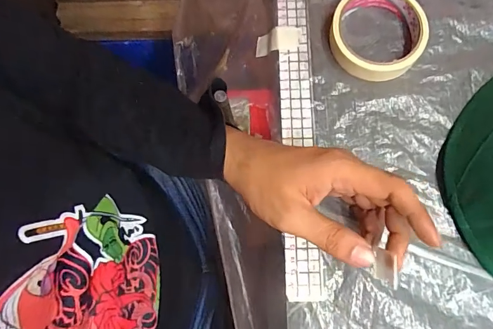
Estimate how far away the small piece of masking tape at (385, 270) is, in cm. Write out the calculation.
Edge pixels: (373, 247), (396, 288)
Physical size ≈ 3.4 cm
Apparent size = √((396 − 373)² + (288 − 247)²) = 47 px
Focal length ≈ 360 px
Distance from the camera = focal length × physical size / apparent size = 360 × 3.4 / 47 = 26.0 cm
